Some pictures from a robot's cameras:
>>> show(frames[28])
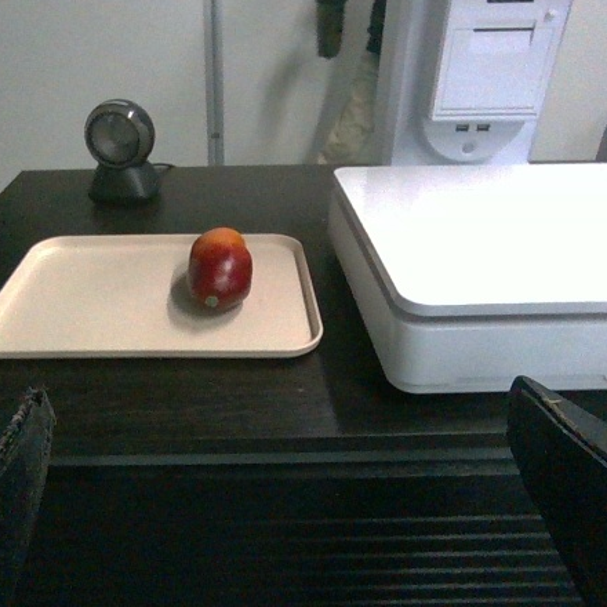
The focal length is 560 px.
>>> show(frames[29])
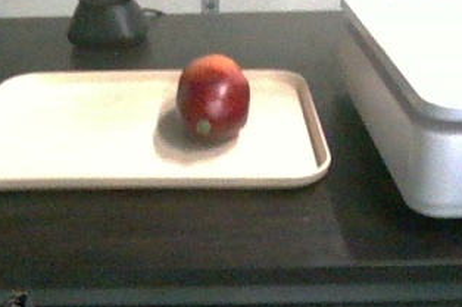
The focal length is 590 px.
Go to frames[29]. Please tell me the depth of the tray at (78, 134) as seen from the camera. 513 millimeters
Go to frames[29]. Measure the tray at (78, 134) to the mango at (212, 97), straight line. 130 millimeters
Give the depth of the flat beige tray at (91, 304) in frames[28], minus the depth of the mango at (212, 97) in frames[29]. 74 millimeters
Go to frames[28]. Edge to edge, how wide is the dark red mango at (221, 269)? 59 millimeters
